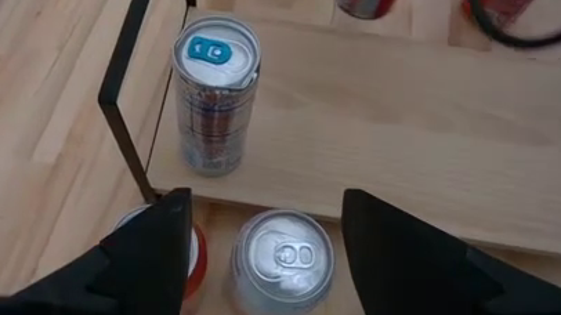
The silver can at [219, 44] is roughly 5 cm across.
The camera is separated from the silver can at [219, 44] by 27 cm.
